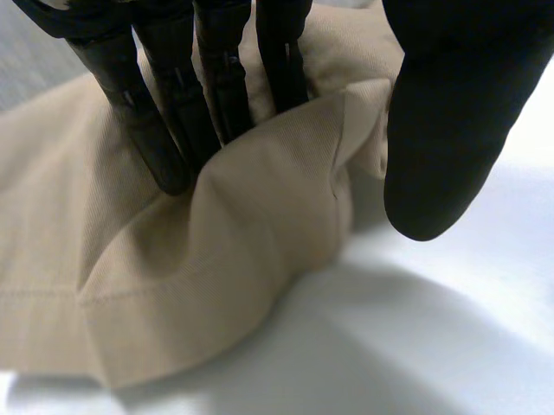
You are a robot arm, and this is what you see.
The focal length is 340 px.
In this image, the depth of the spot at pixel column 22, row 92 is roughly 53.7 centimetres.
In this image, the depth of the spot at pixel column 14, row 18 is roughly 51.5 centimetres.
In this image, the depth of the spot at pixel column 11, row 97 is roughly 53.1 centimetres.
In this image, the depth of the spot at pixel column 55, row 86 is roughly 55.8 centimetres.
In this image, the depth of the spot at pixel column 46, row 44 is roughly 54.1 centimetres.
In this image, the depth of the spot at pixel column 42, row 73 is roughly 54.6 centimetres.
